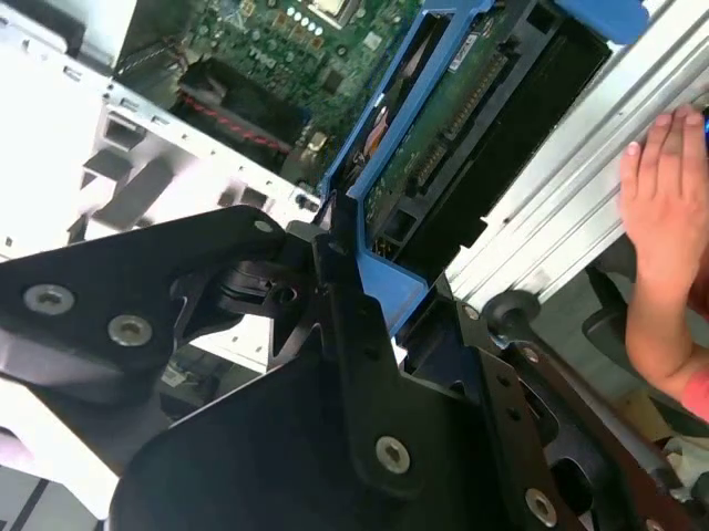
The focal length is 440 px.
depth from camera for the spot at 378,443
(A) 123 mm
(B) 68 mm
B
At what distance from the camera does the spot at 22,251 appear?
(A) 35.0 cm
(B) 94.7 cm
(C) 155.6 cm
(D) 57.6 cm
D
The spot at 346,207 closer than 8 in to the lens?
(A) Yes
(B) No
A
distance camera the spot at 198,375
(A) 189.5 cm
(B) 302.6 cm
A
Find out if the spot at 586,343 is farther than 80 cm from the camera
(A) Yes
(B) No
A
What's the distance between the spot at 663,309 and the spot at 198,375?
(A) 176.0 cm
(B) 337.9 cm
A
